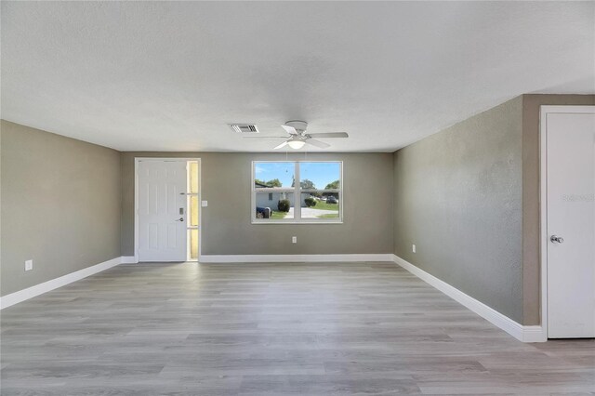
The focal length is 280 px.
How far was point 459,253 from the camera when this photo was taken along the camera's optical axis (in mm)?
3496

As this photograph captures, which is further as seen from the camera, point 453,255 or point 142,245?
point 142,245

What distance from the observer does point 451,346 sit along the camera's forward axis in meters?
2.46

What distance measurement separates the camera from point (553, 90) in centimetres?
246

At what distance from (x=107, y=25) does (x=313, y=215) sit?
4809 mm

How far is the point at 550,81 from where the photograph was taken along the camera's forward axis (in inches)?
88.7

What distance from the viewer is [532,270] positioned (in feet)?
8.32

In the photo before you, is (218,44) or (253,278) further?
(253,278)

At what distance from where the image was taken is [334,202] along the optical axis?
592 cm

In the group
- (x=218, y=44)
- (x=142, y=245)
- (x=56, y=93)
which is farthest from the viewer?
(x=142, y=245)

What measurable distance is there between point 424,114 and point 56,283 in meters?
5.51

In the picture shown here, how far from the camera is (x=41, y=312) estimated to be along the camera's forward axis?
10.4 feet

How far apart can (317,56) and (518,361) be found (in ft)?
9.33

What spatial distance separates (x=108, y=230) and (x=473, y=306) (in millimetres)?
6006

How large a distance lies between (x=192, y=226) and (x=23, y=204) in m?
2.76

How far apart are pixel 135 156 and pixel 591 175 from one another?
267 inches

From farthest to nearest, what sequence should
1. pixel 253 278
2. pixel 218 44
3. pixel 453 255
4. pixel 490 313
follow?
pixel 253 278 → pixel 453 255 → pixel 490 313 → pixel 218 44

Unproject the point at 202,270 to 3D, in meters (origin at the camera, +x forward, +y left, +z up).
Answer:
(5.07, 1.75, -1.32)

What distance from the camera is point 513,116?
264cm

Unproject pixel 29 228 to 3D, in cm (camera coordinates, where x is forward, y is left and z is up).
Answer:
(364, 354, -40)

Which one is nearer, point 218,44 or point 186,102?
point 218,44

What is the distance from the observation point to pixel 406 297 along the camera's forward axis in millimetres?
3660

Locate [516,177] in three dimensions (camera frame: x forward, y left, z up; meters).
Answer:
(2.61, -2.07, 0.20)
